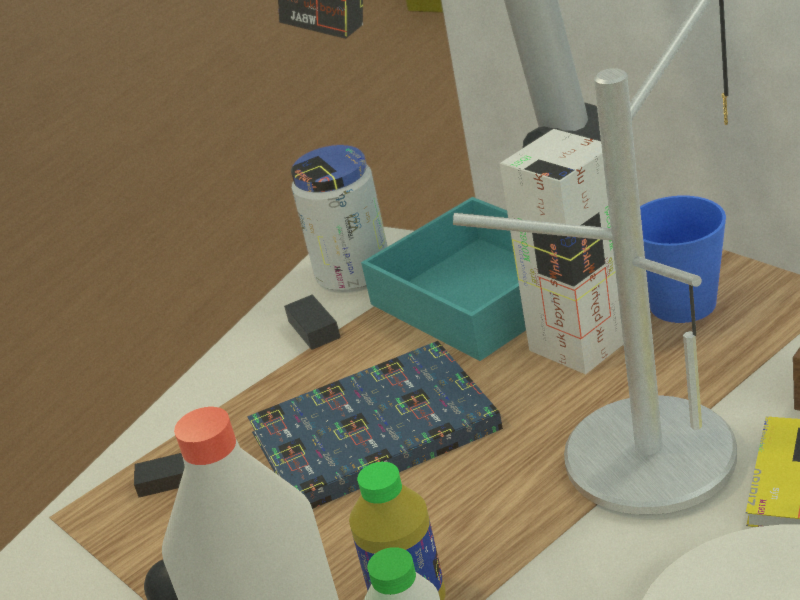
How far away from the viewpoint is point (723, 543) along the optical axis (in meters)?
0.965

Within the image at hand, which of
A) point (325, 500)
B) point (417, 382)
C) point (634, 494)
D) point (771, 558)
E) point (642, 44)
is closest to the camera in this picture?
point (771, 558)

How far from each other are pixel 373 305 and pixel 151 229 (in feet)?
6.824

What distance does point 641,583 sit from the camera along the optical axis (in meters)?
0.975

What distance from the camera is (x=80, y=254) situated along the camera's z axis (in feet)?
10.810

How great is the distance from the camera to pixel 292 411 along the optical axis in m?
1.197

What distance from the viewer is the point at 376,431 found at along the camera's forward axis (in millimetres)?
1150

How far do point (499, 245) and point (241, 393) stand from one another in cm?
32.5

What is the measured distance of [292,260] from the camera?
3.076m

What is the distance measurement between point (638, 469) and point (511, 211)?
253 mm

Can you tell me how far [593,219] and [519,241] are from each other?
7.2 cm

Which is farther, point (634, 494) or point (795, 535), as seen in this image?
point (634, 494)

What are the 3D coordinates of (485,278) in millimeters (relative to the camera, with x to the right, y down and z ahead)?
(88, -22, 1355)

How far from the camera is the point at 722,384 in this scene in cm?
114.7

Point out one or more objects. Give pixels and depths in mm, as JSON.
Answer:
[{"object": "cup", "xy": [687, 256], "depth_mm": 1180}, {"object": "bottle", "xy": [393, 523], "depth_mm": 935}]

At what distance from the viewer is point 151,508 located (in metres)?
1.148

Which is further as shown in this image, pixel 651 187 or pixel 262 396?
pixel 651 187

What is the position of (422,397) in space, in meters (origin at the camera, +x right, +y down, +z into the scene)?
(0.020, 0.087, 1.179)
